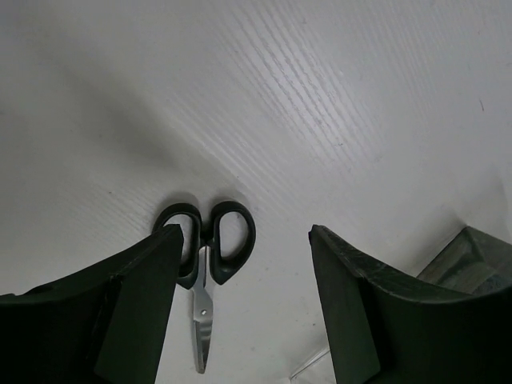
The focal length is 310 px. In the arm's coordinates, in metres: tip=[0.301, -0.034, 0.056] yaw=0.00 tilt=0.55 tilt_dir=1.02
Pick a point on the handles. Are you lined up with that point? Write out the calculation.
Handles: pixel (244, 234)
Going straight down, the gripper lands at: (225, 193)
Error right in the picture: about 0.011 m
Error up in the picture: about -0.031 m
Picture right, in the arm's axes = (cos(yaw), sin(yaw)) = (cos(0.00), sin(0.00)) = (1.000, 0.000)
Picture up, in the arm's axes = (-sin(yaw), cos(yaw)) = (0.000, 1.000)
Move = error right * picture right + error up * picture up = 0.011 * (1.000, 0.000) + (-0.031) * (0.000, 1.000) = (0.011, -0.031) m
Goal = tip + move = (0.301, -0.034) + (0.011, -0.031) = (0.312, -0.065) m
Length of the move = sqrt(0.011^2 + (-0.031)^2) = 0.033 m
Lined up (within 0.02 m)? 0.033 >= 0.02, so no
